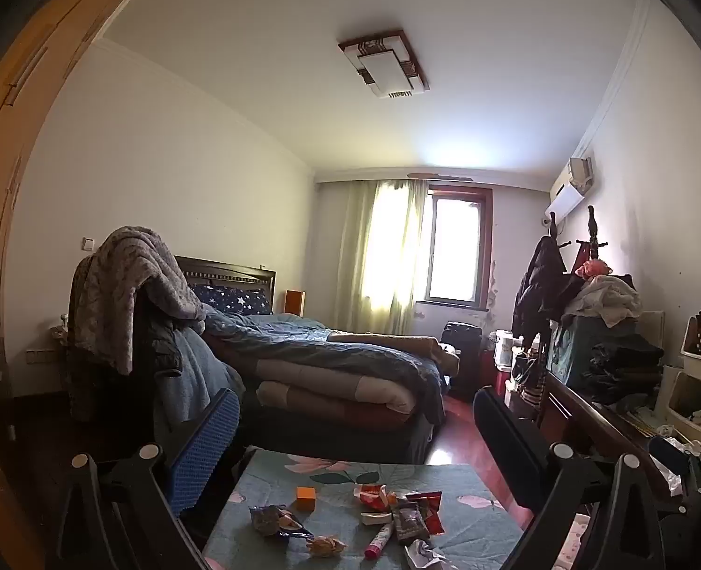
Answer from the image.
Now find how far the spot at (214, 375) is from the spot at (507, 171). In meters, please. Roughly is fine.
3.60 meters.
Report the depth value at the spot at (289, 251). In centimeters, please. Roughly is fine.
371 centimeters.
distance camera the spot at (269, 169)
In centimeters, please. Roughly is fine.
316 centimeters.
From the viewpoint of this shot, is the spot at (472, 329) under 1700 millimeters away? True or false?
False.
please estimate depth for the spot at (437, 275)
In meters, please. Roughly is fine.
3.44 meters.
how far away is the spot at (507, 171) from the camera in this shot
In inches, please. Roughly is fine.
116 inches.
